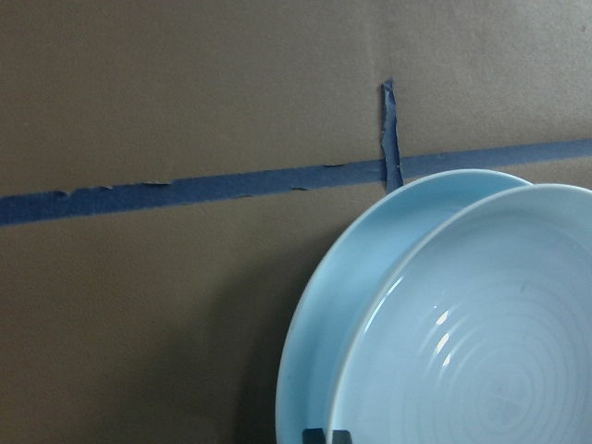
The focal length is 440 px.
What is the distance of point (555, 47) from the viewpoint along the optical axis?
236mm

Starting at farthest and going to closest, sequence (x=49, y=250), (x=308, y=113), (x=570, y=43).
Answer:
(x=570, y=43) → (x=308, y=113) → (x=49, y=250)

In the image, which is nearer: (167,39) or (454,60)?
(167,39)

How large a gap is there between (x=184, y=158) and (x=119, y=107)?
1.14 inches

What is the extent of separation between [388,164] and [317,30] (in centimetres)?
6.6

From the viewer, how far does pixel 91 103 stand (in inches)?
6.15

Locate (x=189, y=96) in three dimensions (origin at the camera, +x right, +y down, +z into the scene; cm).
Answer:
(-4.1, -5.2, 16.8)

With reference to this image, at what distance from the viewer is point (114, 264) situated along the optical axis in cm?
15.9

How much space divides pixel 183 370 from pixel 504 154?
184mm

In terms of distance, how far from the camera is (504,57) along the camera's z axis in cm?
22.3

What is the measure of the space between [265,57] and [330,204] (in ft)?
0.218

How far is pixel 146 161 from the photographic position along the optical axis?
16.3 centimetres

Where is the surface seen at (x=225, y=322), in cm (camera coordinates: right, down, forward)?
(-2.8, 3.6, 17.3)

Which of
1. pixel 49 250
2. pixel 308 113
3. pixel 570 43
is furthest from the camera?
pixel 570 43

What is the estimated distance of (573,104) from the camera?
241 mm

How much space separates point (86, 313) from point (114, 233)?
30 millimetres

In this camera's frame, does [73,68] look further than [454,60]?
No

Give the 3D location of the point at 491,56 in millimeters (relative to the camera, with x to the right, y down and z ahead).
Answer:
(99, -88, 220)

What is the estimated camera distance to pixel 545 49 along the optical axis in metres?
0.233

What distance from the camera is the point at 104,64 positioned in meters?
0.158

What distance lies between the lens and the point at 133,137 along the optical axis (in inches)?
6.35

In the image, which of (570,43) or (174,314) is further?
(570,43)
